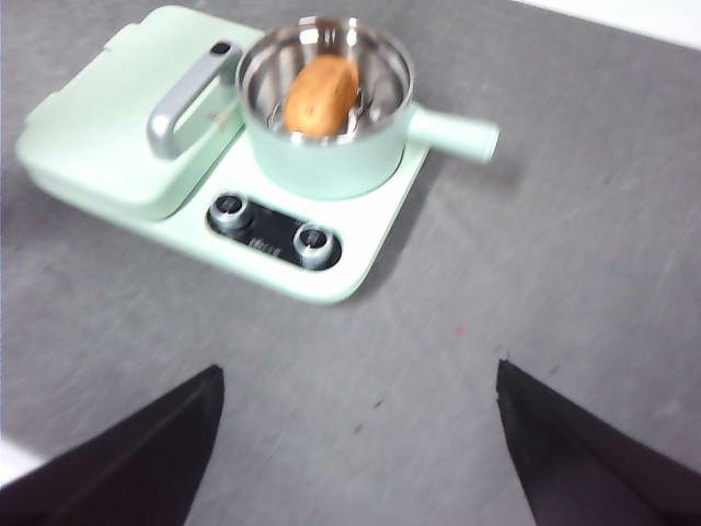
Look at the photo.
[request] To tap the lid on the edge nearest to the gripper, which edge should the gripper aim for, left or right as seen by the camera?
[reply] right
[request] Which way, right or left, should the lid be pushed, as seen from the camera, to bring it to the middle of the picture?
[reply] right
